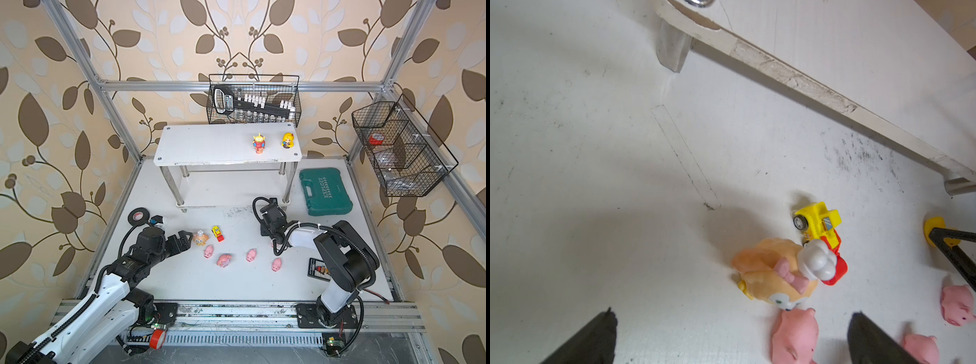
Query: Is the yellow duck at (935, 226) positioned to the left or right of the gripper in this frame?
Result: right
